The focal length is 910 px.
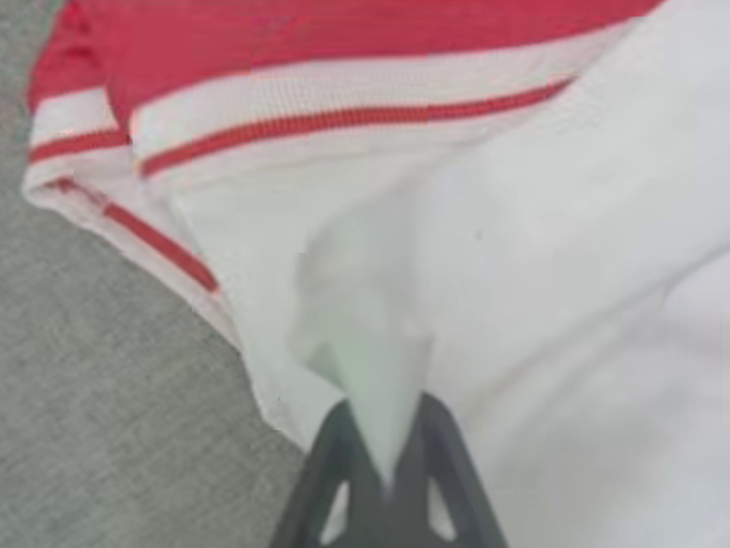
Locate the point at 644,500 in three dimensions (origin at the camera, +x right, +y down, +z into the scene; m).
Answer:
(0.053, 0.043, 0.165)

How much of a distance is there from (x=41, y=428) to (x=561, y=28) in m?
0.13

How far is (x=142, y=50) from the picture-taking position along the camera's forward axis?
0.18 meters

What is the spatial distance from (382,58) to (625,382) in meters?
0.08

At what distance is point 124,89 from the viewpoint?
176 mm

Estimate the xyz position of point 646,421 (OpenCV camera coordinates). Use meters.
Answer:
(0.054, 0.028, 0.168)

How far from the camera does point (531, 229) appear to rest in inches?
6.60

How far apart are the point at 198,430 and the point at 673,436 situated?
94mm

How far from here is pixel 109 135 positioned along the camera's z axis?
0.18 meters

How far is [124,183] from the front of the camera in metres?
0.18

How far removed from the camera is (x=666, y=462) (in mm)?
167

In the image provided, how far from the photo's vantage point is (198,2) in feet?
0.60

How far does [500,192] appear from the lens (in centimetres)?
17.0

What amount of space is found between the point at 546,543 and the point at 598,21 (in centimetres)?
10.7

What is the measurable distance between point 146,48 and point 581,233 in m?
0.09

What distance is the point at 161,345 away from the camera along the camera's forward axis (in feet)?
0.61

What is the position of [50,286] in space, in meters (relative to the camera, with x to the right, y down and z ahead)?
(-0.063, 0.003, 0.187)

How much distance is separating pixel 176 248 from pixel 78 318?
2.5 centimetres
